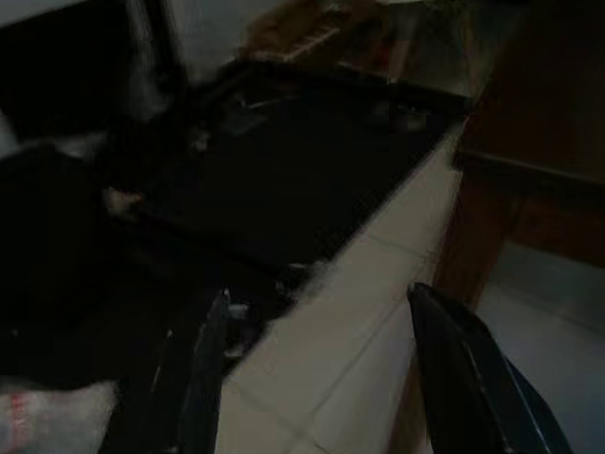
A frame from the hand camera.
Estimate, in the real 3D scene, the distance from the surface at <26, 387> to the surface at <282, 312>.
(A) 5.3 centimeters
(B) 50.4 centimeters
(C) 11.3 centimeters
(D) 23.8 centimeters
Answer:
(B) 50.4 centimeters
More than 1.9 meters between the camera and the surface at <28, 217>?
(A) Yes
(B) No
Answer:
(B) No
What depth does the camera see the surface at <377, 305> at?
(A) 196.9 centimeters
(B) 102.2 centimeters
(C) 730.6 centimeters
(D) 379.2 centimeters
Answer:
(B) 102.2 centimeters
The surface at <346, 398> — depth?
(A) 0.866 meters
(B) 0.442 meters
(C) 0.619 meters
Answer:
(A) 0.866 meters
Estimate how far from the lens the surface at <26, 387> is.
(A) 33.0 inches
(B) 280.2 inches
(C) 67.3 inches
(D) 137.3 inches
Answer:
(A) 33.0 inches
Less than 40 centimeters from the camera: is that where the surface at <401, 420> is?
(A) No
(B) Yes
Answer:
(A) No
